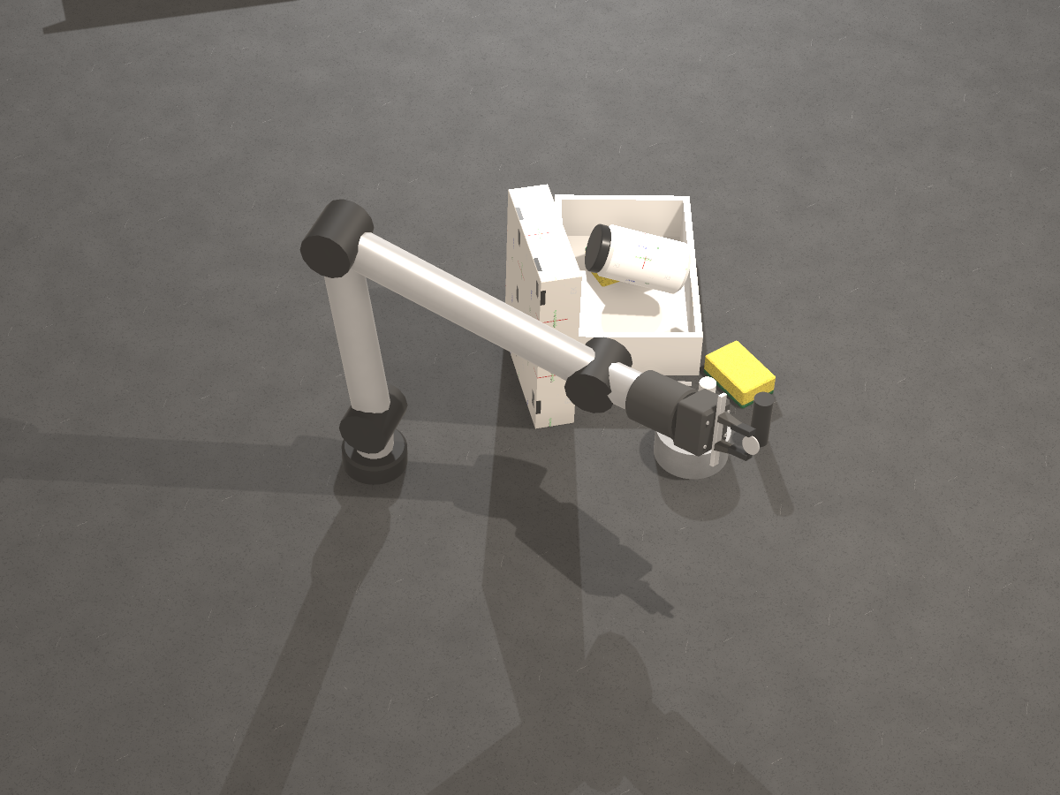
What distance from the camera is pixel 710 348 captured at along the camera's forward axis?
3354 millimetres

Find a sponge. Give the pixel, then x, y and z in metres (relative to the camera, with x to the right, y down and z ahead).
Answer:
[738,374], at (0.292, -0.033, 3.272)

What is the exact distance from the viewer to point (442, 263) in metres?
3.46

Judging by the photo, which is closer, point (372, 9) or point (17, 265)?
point (17, 265)

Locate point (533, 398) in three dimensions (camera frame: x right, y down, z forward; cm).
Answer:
(0.5, 0.2, 320.9)

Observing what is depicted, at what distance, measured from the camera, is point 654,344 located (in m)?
3.27

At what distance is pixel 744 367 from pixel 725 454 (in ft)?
0.53

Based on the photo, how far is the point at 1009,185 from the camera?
142.55 inches

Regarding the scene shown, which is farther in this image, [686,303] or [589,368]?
[686,303]

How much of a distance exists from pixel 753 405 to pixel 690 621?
1.123ft

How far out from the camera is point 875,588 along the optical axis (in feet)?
10.01

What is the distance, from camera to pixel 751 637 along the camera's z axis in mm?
2989

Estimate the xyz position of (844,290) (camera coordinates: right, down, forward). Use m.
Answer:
(0.462, -0.158, 3.446)

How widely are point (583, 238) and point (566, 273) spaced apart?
46.7 centimetres

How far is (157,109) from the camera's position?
145.54 inches

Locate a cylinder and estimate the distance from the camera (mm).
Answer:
(762, 416), 3177 mm

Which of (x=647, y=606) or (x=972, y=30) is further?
(x=972, y=30)

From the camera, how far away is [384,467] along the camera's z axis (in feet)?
10.28

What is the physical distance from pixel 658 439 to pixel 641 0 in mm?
1051
